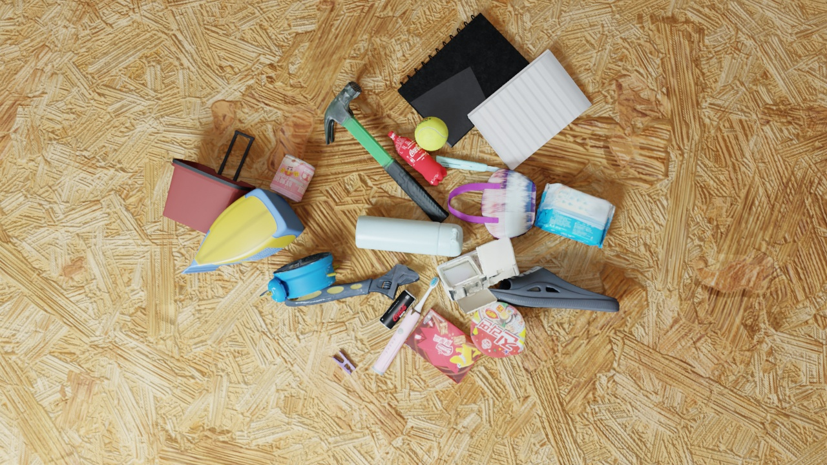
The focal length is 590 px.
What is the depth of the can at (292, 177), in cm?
117.3
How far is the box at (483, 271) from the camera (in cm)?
109.3
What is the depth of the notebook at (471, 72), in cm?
120.0
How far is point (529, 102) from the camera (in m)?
1.183
